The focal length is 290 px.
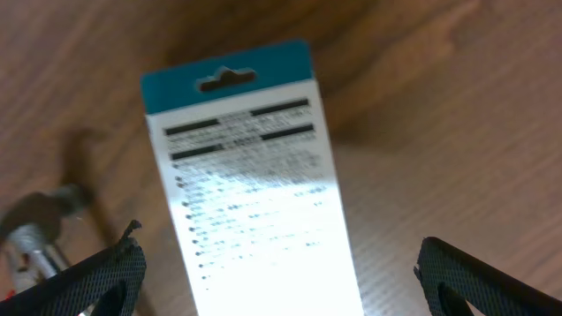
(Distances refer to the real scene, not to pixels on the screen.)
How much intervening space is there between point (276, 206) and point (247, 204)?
0.040 ft

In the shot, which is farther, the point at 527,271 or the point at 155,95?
the point at 527,271

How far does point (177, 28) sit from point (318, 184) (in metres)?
0.102

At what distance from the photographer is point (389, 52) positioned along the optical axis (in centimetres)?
13.8

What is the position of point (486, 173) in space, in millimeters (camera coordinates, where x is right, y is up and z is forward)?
(103, -8, 143)

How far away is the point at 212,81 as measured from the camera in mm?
118

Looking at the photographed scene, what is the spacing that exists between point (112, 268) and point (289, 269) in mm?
72

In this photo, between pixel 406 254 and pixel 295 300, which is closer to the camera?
pixel 295 300

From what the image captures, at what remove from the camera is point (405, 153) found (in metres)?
0.143

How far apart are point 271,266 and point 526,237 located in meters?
0.130

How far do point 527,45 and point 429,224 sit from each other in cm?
9.7

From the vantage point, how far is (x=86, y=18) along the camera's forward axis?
13.9cm

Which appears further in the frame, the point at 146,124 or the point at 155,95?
the point at 146,124

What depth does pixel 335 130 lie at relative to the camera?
14.3cm

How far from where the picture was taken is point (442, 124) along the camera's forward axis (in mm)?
141

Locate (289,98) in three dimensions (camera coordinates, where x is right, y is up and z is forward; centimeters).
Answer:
(0.4, 2.5, 11.9)

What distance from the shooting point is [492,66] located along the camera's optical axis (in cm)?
13.7

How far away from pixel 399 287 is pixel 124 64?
182 mm

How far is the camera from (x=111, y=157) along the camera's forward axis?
147 mm

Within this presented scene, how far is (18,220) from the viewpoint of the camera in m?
0.115

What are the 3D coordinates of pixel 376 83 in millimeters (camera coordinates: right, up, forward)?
(47, 36, 140)
